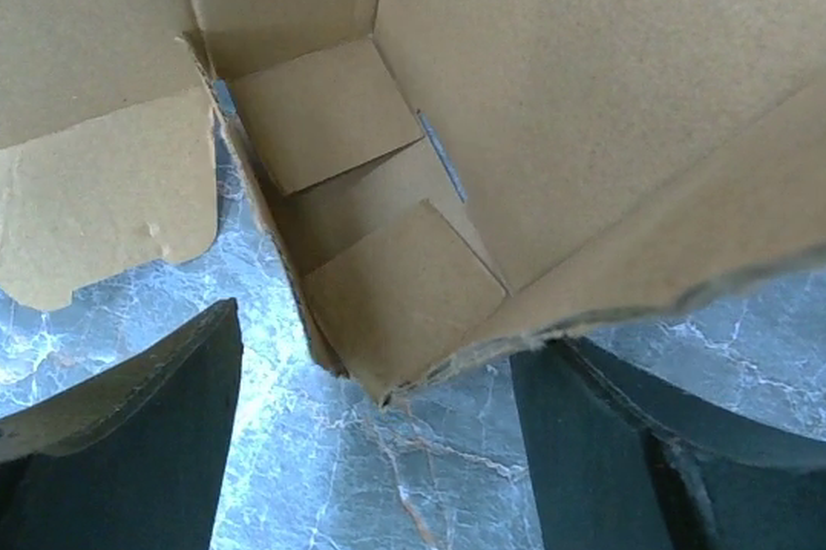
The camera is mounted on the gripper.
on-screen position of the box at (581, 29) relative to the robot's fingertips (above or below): above
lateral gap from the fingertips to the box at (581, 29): right: 1.4 inches
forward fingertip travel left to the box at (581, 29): 0.7 inches
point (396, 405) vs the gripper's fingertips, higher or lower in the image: lower
